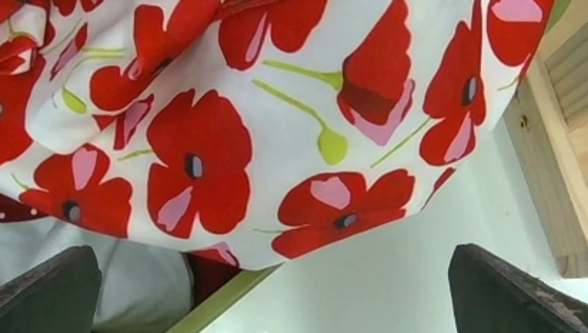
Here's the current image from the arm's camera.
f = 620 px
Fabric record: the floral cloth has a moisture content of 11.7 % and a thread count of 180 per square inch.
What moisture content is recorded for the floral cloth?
The floral cloth's recorded moisture content is 11.7 %.
How far does the point at (376, 332) lie from the point of view of this shot?
416 mm
Give the range difference of the point at (408, 309) relative to the spot at (237, 77).
204 mm
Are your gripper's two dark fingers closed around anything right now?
No, the two fingers are wide apart and nothing is gripped between them.
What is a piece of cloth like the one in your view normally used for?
Clothing or household linen
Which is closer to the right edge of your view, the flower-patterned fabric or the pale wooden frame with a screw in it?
The pale wooden frame
Does the camera see the point at (79, 162) from a shorter distance than the point at (209, 39)? Reply YES or NO.
NO
